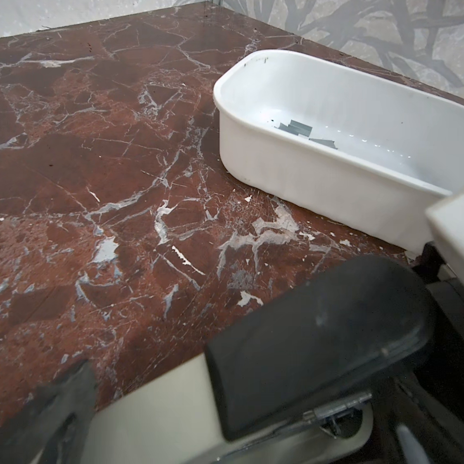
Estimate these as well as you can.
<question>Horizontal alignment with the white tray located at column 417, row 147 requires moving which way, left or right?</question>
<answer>right</answer>
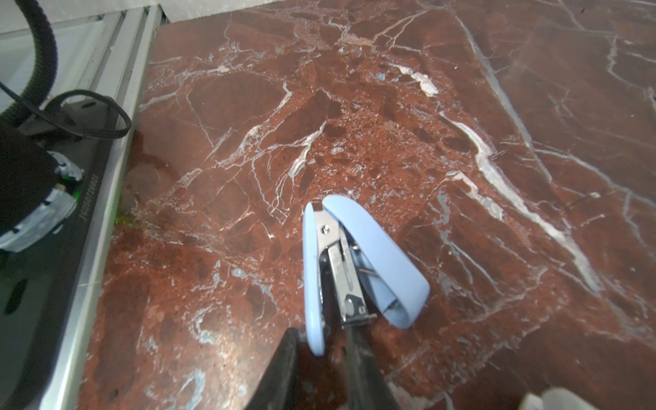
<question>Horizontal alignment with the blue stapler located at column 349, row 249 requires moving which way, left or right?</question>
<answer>right</answer>
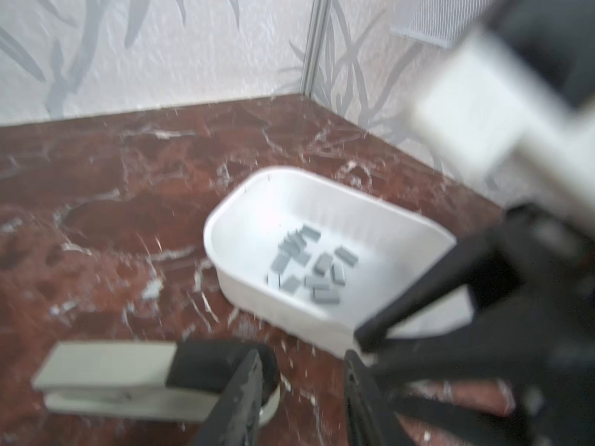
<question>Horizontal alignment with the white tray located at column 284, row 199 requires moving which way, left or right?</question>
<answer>left</answer>
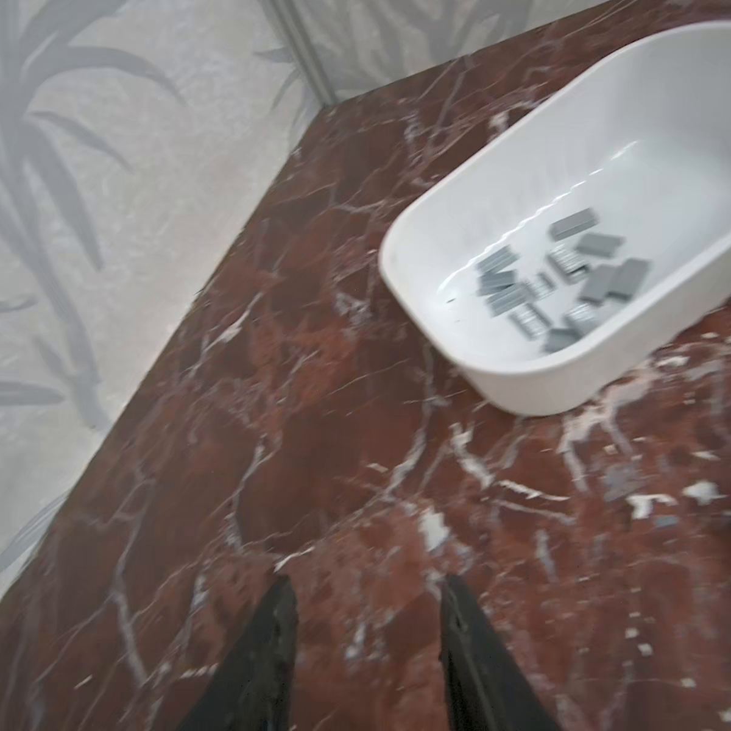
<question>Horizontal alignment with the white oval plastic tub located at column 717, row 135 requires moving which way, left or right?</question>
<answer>right</answer>
